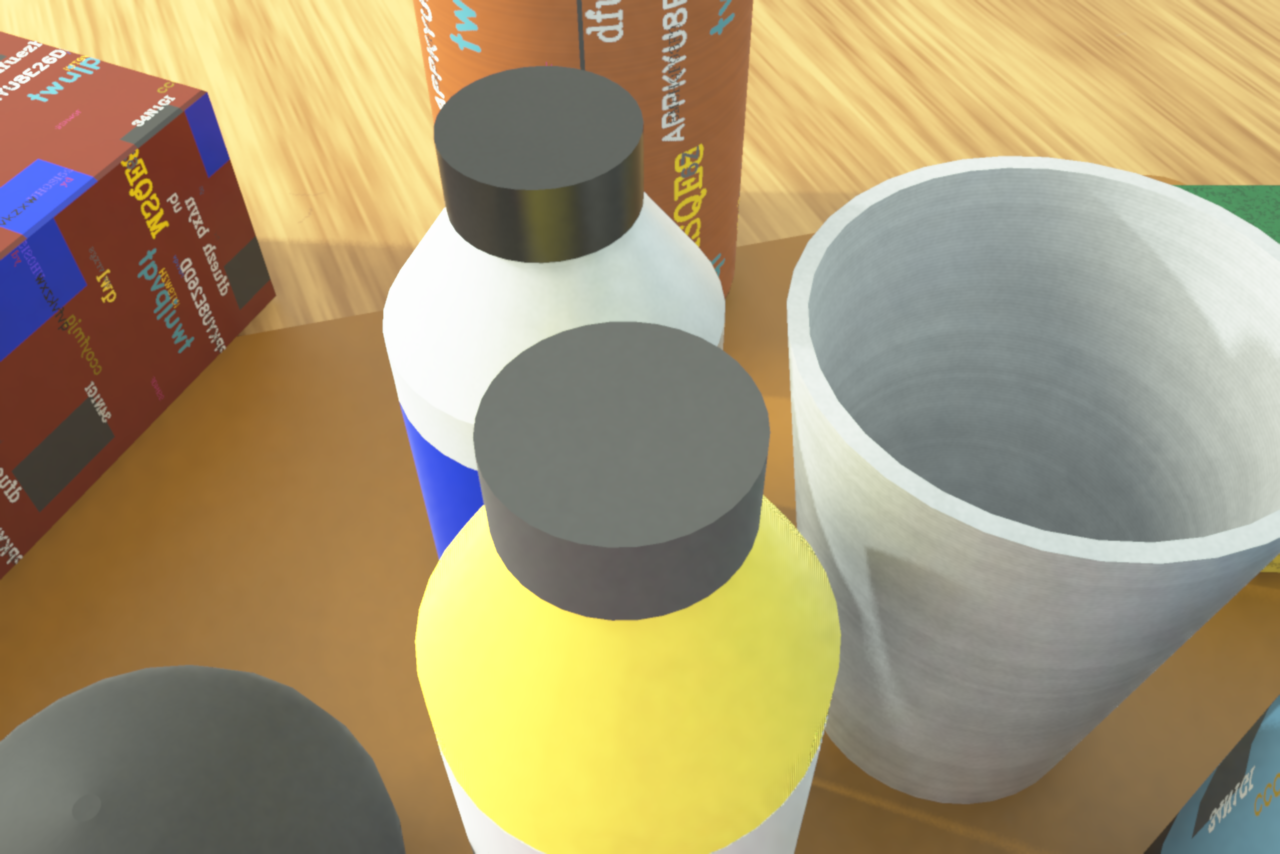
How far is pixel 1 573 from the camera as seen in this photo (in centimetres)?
25.3

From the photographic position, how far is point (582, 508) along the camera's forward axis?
0.362ft

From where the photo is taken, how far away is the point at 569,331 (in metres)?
0.126

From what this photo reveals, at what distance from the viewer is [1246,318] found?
17.8 centimetres

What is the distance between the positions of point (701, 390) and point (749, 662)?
0.031 metres

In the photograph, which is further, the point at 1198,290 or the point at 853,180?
the point at 853,180

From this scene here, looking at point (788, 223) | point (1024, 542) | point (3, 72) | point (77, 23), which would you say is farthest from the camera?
point (77, 23)

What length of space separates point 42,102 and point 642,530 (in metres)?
0.218

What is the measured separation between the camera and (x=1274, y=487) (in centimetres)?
16.7

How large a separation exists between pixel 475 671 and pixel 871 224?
0.316 feet

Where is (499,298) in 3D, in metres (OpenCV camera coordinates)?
(-0.021, -0.019, 0.169)

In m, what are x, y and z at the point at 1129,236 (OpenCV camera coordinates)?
(0.079, -0.031, 0.188)

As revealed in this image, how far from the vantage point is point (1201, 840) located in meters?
0.154

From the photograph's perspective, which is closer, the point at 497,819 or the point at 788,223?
the point at 497,819

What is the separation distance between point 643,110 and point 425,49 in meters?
0.051

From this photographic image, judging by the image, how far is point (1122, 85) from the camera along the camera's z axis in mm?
374

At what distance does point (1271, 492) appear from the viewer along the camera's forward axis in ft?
0.548
